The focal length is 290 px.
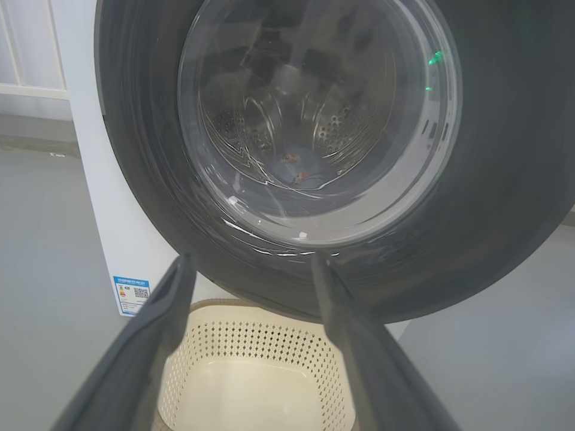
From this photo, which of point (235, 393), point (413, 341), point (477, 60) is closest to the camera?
point (477, 60)

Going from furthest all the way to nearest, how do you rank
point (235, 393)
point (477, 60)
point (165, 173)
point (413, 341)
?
point (413, 341), point (235, 393), point (165, 173), point (477, 60)

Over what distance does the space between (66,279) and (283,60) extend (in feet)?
2.127

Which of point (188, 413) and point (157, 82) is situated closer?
point (157, 82)

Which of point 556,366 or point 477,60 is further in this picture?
point 556,366

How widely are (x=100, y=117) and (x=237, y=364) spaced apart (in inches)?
18.31

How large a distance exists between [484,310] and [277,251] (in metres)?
0.662

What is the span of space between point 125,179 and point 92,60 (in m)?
0.143

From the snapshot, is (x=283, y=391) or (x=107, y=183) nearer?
(x=107, y=183)

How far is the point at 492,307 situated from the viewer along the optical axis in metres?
0.783

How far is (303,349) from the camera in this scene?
0.532 metres

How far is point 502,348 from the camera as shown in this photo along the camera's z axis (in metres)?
0.674

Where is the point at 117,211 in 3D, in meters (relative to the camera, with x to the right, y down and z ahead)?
(-0.255, -0.006, 0.417)

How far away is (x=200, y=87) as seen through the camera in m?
0.347

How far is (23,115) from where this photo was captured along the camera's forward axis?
1.007 m

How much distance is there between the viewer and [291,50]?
34.5 cm

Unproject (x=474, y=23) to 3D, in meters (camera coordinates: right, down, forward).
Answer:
(0.174, -0.180, 0.273)

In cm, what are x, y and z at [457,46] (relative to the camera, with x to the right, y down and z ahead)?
(16.7, -16.6, 28.9)

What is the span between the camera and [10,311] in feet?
1.691

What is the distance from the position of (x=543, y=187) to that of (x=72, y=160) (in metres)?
1.239

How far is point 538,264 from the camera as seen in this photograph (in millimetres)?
998

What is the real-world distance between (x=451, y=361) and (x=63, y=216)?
1.002 m

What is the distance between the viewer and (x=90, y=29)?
287 millimetres
